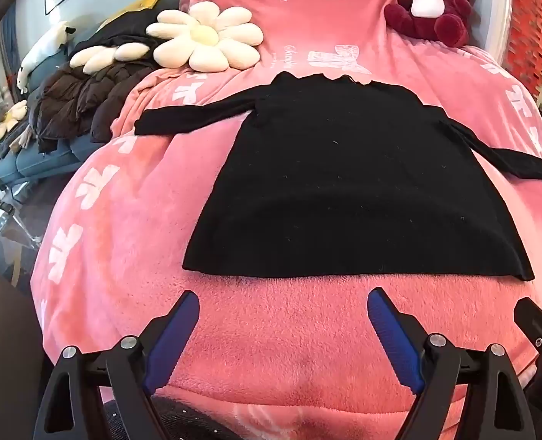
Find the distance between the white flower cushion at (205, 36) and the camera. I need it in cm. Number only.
74.3
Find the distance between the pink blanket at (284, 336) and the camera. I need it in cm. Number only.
16.9
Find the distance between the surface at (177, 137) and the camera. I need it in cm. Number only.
41.8
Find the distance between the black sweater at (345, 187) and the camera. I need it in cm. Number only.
22.6
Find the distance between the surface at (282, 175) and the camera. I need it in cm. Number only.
25.6
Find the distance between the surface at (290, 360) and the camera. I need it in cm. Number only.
15.7
